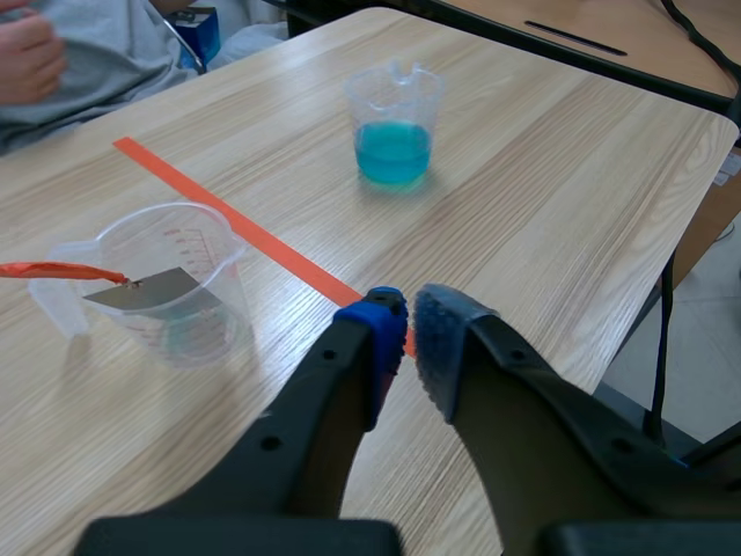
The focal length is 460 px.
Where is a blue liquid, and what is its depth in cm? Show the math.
Position in the image: (391, 150)
Endpoints: (356, 152), (430, 152)
Span in pixels = 430 - 356 = 74 px
True span ≈ 7.3 cm
Distance = focal length * true span / span in pixels = 460 * 7.3 / 74 = 45.4 cm
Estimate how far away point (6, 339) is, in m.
0.332
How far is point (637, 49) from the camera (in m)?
0.695
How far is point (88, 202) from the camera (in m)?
0.435
